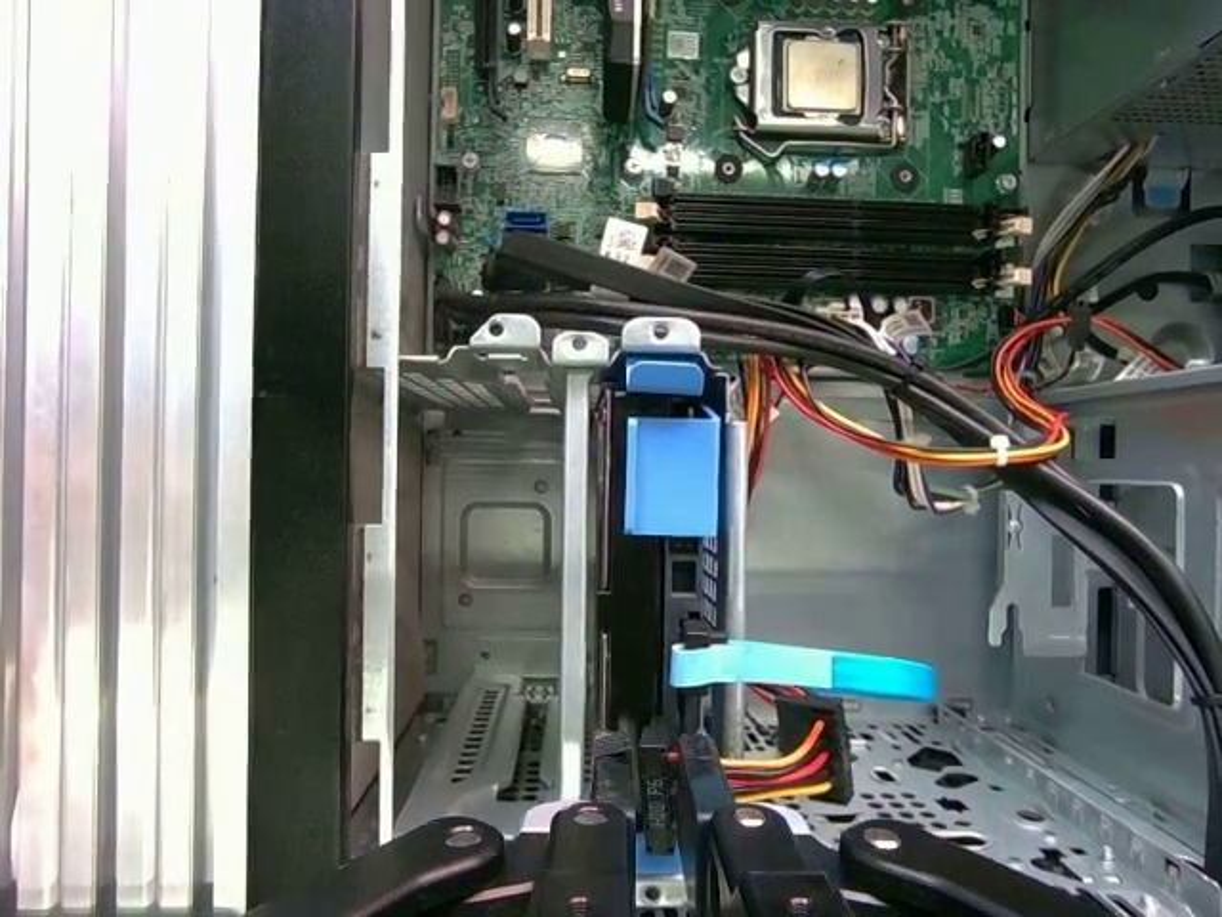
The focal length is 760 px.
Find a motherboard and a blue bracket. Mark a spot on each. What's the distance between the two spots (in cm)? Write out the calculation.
Motherboard: pixel (774, 142), depth ≈ 31.3 cm
Blue bracket: pixel (736, 660), depth ≈ 15.9 cm
Gap across the image ≈ 18.1 cm
Depth gap = 31.3 − 15.9 = 15.4 cm
Total distance = √(gap across the image² + depth gap²) = √(18.1² + 15.4²) = 23.8 cm
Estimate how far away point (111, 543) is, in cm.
31.5
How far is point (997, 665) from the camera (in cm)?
33.2
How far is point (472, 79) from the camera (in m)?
0.307
